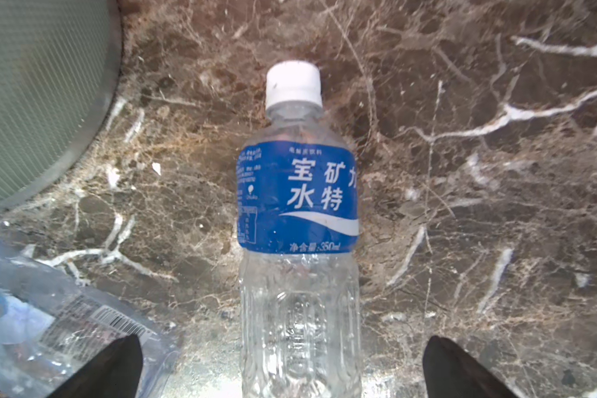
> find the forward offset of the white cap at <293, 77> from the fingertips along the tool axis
9.5 centimeters
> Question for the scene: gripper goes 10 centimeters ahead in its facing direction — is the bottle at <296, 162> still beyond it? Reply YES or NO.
NO
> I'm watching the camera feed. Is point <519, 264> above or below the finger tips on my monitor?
above
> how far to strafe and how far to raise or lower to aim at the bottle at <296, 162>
right 0.9 centimeters, up 3.9 centimeters
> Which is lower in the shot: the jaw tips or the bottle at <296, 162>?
the jaw tips
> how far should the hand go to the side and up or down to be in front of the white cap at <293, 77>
right 0.9 centimeters, up 6.8 centimeters
